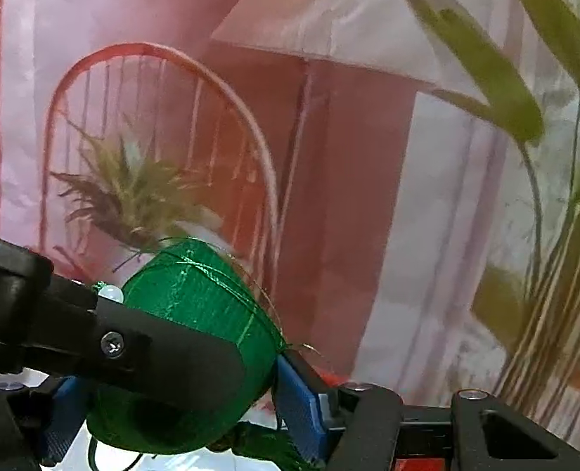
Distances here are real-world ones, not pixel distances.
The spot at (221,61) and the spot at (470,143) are 266 mm apart.
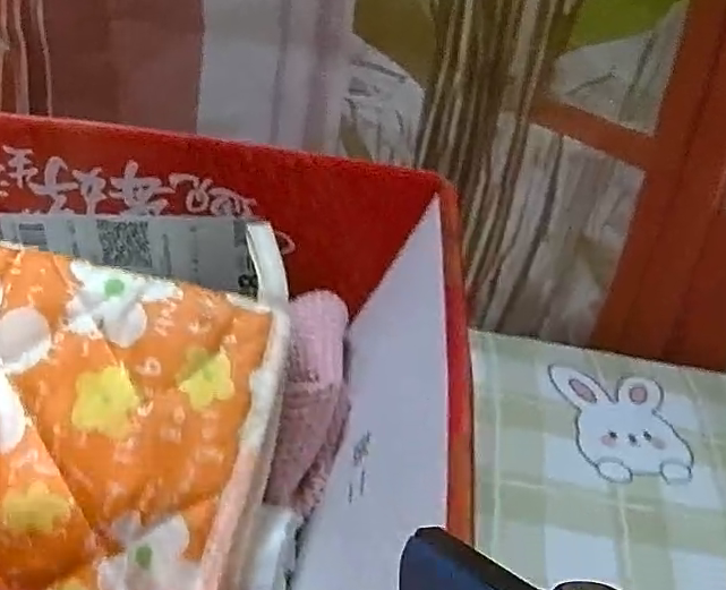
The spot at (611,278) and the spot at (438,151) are 135 mm apart.
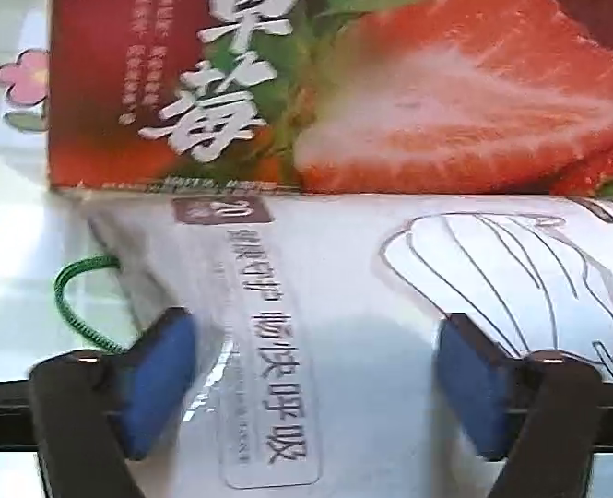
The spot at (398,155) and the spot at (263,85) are 67 mm apart.
